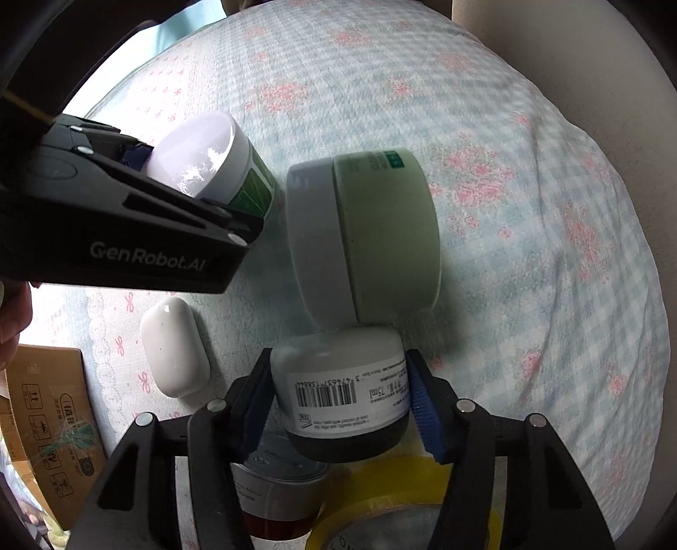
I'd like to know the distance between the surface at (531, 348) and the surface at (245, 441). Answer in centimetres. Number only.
13.6
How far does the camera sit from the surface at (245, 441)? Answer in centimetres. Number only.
6.7
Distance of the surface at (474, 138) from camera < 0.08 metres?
No.
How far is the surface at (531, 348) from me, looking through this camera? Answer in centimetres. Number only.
10.6
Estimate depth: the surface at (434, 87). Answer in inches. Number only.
5.7
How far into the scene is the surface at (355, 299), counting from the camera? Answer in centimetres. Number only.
7.5
